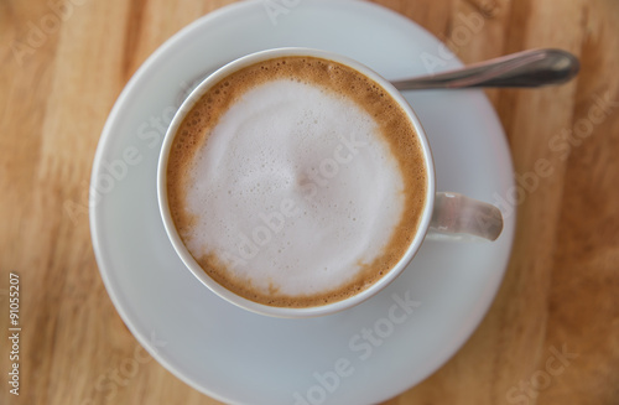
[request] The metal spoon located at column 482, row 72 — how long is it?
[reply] about 15.0 centimetres
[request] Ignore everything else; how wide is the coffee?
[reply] about 8.6 centimetres
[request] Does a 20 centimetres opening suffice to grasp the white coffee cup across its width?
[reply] yes
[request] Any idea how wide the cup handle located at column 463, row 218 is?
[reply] about 1.4 centimetres
